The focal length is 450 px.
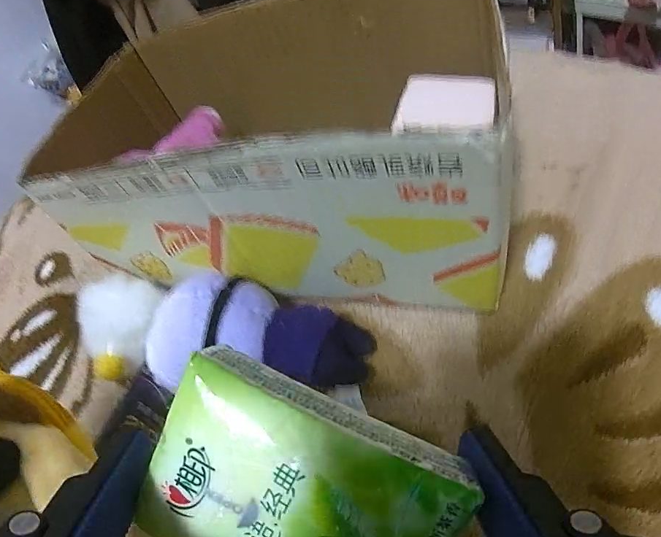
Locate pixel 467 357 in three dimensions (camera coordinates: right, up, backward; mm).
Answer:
(65, -41, -203)

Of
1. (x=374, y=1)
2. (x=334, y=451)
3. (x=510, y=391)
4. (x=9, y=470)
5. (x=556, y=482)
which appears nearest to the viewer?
(x=334, y=451)

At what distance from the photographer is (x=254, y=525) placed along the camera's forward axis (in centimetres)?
8.9

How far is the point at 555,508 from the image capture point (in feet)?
0.241

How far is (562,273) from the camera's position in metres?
0.209

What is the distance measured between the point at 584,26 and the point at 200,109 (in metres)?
0.899

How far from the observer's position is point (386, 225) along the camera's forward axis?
0.171 m

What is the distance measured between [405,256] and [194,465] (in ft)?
0.405

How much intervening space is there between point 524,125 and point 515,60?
0.319 feet

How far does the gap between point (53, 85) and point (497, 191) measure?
49.37 inches

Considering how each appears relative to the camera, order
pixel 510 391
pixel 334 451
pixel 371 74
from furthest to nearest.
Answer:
1. pixel 371 74
2. pixel 510 391
3. pixel 334 451

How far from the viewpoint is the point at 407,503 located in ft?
0.282

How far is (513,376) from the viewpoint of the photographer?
7.47 inches

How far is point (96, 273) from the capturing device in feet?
1.013

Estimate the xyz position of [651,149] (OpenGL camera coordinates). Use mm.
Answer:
(213, 84, -236)

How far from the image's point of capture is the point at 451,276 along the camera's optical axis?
19.0 centimetres

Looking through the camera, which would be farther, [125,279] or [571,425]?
[125,279]

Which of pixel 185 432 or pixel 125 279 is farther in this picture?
pixel 125 279

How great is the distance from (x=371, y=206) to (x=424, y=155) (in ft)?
0.110

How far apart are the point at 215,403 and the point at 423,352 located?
0.454ft

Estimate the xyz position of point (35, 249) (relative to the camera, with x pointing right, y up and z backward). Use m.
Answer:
(-0.277, 0.024, -0.360)

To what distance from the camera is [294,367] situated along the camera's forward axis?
0.636 ft

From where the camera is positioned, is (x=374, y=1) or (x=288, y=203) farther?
(x=374, y=1)
